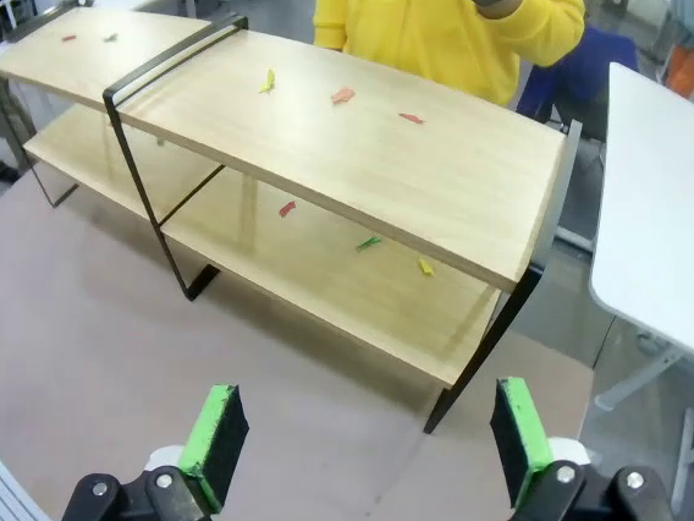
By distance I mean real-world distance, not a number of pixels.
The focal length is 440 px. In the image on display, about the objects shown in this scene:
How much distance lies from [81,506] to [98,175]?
62.5 centimetres

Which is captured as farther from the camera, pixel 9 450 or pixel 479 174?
pixel 9 450

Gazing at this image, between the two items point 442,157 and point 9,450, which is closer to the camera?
point 442,157

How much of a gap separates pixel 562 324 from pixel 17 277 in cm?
182.6

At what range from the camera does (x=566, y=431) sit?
0.53 m

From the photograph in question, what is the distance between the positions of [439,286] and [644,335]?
1715 mm

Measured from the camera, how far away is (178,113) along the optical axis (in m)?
0.37

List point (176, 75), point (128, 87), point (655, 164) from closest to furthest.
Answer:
point (128, 87) < point (176, 75) < point (655, 164)

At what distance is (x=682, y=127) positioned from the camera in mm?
1148

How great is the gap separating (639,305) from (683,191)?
0.50m

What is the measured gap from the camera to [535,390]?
0.57 meters

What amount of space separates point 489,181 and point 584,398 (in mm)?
425

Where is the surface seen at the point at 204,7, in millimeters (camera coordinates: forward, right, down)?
(3446, -1310, -2303)

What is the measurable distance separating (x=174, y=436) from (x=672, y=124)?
1618mm

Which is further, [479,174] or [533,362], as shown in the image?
[533,362]

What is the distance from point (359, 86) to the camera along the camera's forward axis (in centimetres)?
40.5

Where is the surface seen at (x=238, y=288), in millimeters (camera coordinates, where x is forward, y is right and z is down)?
(665, -166, 42)

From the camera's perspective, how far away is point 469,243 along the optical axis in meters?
0.29

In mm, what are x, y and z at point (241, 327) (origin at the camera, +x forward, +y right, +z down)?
(623, -153, 96)

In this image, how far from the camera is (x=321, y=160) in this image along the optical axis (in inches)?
13.18

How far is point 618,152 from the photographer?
100.2 centimetres

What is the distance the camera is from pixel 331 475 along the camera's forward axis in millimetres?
502

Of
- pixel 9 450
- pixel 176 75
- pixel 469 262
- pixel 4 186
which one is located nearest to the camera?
pixel 469 262
